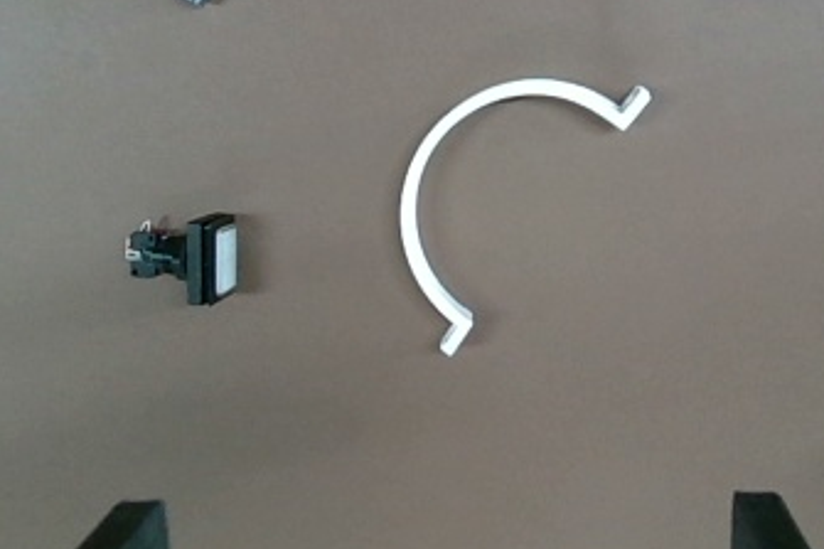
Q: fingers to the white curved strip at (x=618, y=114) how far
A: About 41.8 cm
